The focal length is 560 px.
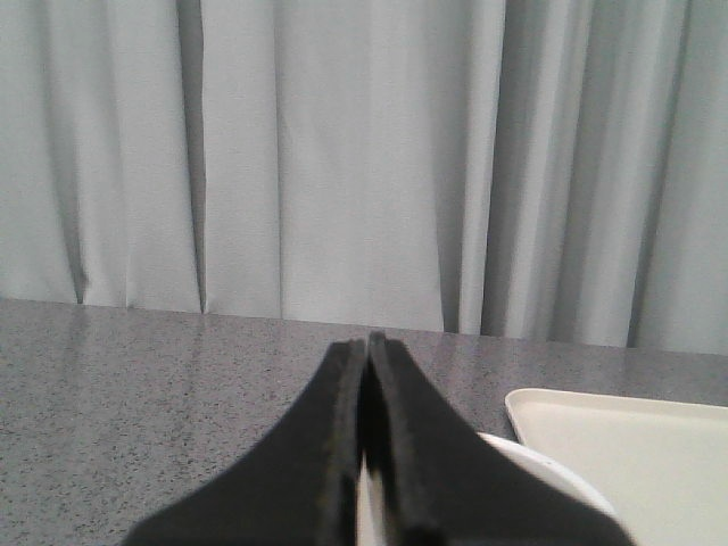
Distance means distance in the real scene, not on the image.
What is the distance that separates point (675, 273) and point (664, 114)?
0.614ft

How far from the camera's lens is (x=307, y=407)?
8.8cm

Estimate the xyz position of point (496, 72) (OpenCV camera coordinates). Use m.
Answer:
(0.141, -0.188, 0.601)

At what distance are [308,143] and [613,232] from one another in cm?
36.1

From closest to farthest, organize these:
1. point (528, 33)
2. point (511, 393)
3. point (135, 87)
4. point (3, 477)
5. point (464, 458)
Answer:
1. point (464, 458)
2. point (3, 477)
3. point (511, 393)
4. point (135, 87)
5. point (528, 33)

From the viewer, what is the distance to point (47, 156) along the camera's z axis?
0.612 m

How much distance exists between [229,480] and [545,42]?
644 millimetres

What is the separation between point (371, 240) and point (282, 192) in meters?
0.115

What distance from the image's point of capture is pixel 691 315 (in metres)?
0.667

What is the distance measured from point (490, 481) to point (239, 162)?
0.569 m

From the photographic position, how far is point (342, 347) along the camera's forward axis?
0.116 metres

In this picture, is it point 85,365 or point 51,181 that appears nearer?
point 85,365

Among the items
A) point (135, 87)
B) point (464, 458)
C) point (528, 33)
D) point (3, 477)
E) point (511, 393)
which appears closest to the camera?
point (464, 458)

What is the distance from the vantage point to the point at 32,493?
29.6 centimetres

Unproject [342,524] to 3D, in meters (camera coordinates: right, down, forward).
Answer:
(-0.003, 0.033, 0.067)

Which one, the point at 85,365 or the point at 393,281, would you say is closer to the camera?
the point at 85,365

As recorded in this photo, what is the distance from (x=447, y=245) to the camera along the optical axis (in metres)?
0.651

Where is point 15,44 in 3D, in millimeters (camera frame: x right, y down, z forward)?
(-364, -211, 585)

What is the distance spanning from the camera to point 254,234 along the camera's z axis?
62.1cm

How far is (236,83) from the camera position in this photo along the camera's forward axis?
0.586 meters

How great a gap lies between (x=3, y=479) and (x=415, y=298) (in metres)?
0.430

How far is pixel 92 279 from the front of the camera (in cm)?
64.1

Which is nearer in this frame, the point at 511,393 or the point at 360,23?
the point at 511,393
